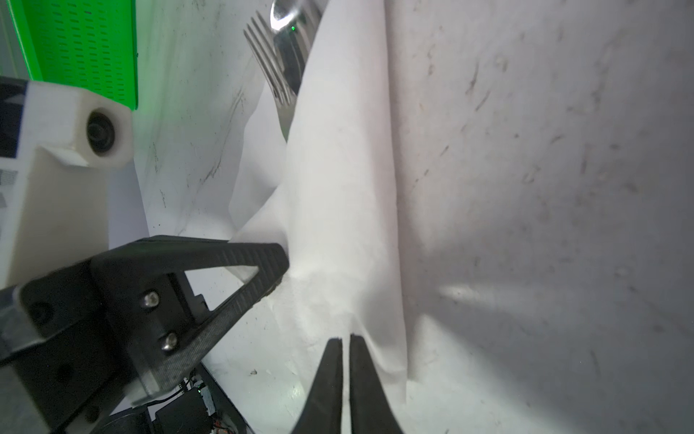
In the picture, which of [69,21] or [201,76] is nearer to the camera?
[201,76]

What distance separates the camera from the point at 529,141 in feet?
0.228

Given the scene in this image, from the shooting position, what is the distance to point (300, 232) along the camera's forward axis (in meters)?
0.125

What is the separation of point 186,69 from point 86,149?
156mm

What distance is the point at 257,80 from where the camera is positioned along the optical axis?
0.502ft

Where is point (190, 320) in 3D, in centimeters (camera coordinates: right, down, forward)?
(-8.2, 5.5, 13.0)

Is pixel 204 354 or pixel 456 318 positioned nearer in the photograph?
pixel 456 318

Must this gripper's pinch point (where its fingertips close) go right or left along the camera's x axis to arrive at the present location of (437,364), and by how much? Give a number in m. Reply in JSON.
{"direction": "right", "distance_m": 0.041}

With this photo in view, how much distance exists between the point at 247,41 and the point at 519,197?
16.8 cm

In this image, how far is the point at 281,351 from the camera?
0.195m

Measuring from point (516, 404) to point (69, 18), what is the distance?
1.545 ft

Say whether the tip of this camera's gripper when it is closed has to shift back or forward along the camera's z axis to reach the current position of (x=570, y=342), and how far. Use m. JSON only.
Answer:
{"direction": "back", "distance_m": 0.023}

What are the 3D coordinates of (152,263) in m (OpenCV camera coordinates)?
(-0.085, 0.022, 0.109)

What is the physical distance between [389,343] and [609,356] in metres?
0.068

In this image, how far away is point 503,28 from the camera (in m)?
0.069

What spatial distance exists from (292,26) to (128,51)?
356 mm

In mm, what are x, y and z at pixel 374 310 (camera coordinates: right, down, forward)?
(14, 41, 106)

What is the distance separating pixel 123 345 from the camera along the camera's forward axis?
0.347 ft

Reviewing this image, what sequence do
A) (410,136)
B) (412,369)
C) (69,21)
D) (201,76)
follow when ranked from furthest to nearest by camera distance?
(69,21) > (201,76) > (412,369) > (410,136)

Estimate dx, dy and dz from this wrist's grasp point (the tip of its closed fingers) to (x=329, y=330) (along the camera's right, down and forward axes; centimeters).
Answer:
(-0.6, 1.0, 3.6)

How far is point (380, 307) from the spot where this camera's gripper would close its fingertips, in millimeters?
23

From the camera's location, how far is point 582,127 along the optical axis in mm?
62

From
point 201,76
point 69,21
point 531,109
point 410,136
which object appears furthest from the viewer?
point 69,21

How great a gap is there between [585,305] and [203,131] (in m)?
0.266

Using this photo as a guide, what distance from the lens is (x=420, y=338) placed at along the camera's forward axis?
106 millimetres

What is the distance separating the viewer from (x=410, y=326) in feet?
0.355

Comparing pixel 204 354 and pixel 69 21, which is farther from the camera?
pixel 69 21
